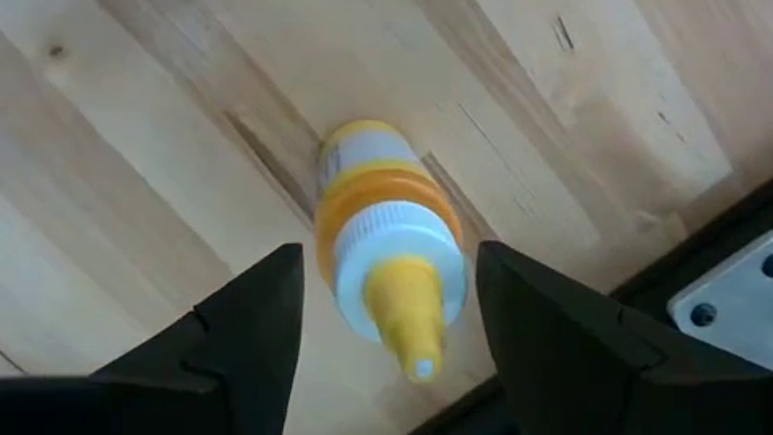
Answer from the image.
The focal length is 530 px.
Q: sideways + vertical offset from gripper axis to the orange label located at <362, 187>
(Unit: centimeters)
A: left by 0.8 and up by 1.2
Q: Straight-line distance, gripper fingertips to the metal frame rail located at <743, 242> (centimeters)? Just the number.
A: 15.4
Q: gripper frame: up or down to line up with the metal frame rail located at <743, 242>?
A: down
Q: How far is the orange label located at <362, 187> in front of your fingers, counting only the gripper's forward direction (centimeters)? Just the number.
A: 1.7
